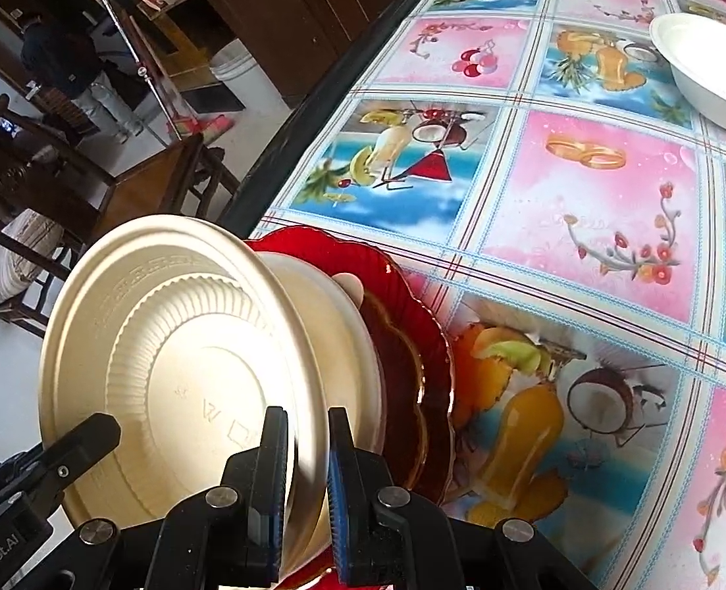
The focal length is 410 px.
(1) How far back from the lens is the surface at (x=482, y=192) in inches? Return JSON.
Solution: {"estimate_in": 9}
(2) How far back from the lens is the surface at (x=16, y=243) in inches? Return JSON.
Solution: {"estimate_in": 29}
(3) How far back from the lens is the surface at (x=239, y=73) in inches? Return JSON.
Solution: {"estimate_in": 62}
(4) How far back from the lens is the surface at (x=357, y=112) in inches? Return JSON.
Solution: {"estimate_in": 12}
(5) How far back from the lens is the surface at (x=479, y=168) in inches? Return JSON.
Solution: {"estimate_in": 9}
